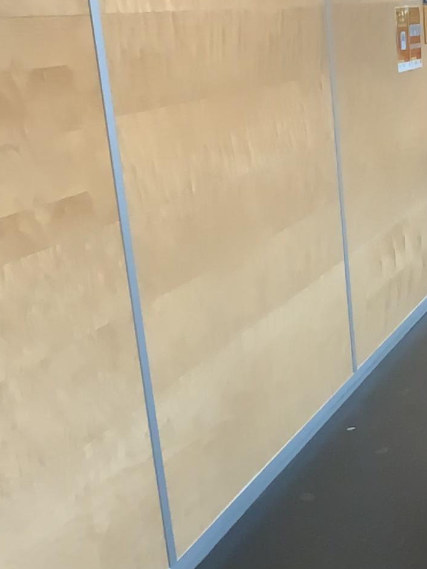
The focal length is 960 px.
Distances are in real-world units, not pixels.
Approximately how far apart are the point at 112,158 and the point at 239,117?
2.48ft

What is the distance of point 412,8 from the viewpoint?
15.7 ft

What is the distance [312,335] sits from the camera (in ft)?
11.9

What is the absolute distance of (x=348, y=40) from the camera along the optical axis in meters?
3.99

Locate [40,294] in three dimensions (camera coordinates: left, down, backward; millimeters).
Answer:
(385, 23, -2140)

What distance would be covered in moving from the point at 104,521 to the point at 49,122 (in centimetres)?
99

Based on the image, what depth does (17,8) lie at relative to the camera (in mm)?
2062

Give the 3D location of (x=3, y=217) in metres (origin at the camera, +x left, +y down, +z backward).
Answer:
(0.44, -0.14, -2.02)

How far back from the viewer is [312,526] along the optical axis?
9.60ft

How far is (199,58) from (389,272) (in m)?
1.97

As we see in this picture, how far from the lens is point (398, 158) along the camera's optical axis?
15.1 ft

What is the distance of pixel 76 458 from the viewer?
227cm

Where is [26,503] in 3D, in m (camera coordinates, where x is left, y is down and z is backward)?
(0.41, 0.48, -2.10)

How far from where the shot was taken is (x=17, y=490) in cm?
207

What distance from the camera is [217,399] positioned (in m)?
2.95

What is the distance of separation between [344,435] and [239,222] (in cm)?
101
